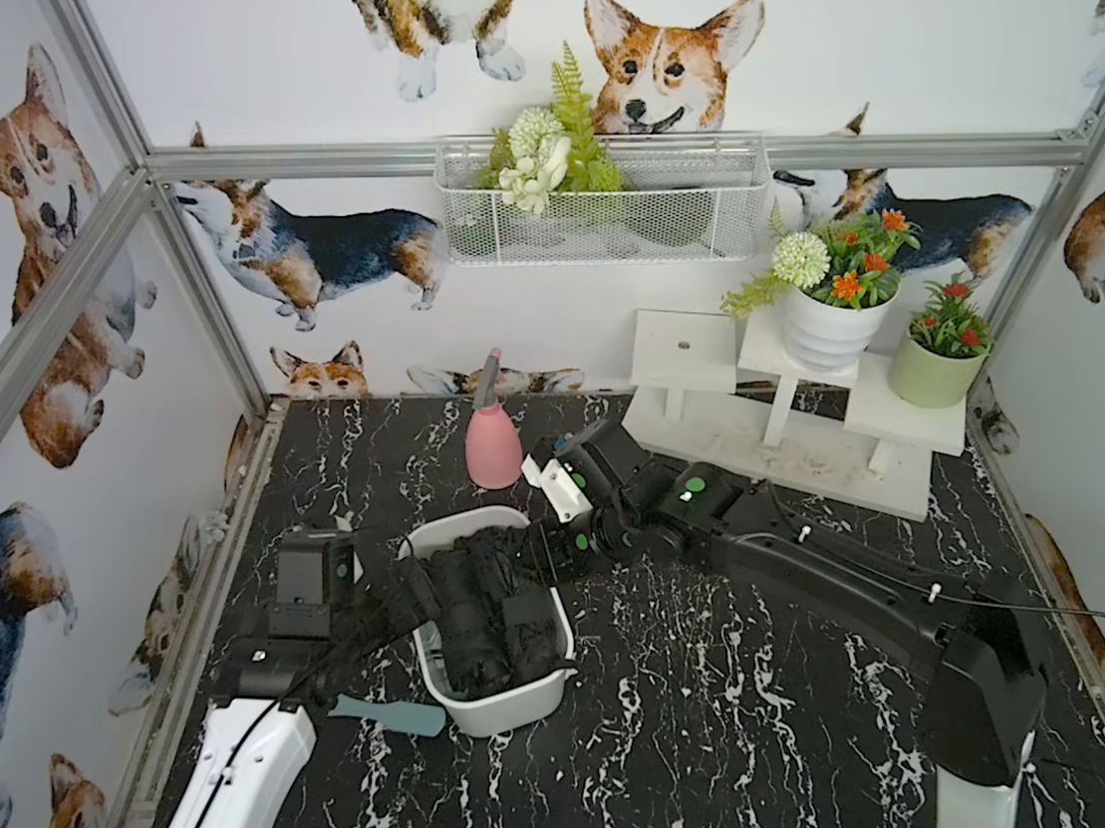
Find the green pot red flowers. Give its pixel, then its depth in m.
(937, 358), 0.942 m
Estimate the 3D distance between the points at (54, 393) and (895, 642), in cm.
83.9
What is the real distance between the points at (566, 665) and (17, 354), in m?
0.614
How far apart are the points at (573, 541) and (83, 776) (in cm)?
61.7
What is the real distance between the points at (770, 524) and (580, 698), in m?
0.450
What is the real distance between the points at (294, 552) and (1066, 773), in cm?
87.5
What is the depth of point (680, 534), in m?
0.590
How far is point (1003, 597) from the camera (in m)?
0.497
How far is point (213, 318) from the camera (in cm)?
110.6
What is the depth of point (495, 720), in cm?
86.0
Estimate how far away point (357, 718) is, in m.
0.893
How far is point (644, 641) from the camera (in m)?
0.965
